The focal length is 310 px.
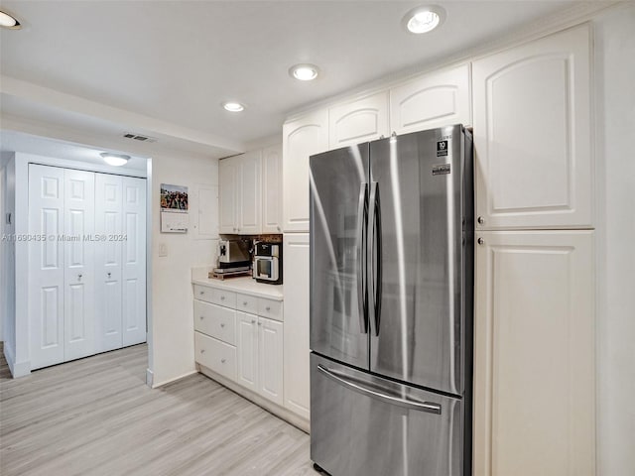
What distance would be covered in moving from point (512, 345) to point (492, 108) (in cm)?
109

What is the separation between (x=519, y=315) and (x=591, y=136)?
79 centimetres

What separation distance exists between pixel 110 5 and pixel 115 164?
234 cm

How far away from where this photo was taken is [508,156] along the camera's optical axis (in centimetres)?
138

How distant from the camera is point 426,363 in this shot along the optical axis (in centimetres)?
140

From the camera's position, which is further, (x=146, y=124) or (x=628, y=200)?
(x=146, y=124)

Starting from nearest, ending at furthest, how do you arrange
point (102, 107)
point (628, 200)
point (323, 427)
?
point (628, 200), point (323, 427), point (102, 107)

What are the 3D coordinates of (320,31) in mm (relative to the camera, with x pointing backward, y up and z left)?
(-1406, 952, -16)

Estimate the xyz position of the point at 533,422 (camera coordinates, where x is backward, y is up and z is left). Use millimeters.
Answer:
(-1321, -800, -933)

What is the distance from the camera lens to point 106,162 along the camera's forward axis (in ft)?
10.6

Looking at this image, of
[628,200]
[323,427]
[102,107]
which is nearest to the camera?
[628,200]

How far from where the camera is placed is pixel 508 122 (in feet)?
4.52

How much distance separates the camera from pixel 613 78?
3.91 feet

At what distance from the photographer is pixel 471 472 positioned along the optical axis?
4.78 feet

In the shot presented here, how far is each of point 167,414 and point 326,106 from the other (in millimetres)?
2654

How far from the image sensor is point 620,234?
3.86ft

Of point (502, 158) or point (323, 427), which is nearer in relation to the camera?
point (502, 158)

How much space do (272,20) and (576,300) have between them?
174 centimetres

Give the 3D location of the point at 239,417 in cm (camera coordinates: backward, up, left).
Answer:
(-242, -143, 62)

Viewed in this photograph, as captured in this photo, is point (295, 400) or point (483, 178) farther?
point (295, 400)

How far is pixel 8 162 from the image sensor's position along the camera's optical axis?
11.1ft

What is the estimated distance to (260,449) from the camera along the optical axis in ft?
6.75

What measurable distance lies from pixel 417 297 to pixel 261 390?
1691 millimetres
